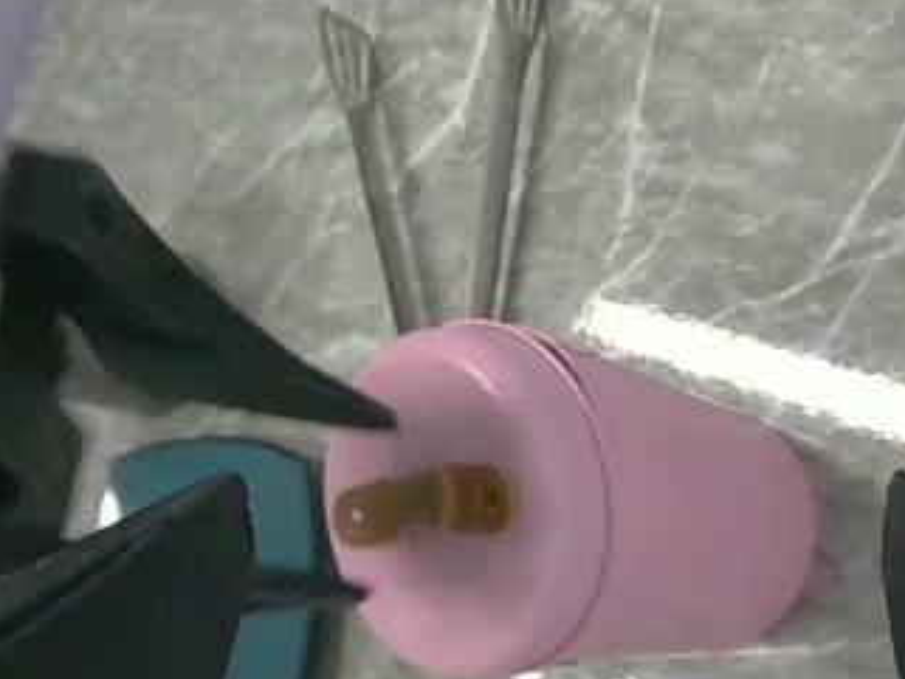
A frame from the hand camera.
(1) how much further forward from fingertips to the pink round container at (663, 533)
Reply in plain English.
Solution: Depth-wise, along the approach, the pink round container at (663, 533) lies in front of the fingers by 94 mm.
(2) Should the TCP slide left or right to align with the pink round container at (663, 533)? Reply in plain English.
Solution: From the hand's current position, the pink round container at (663, 533) is to the right.
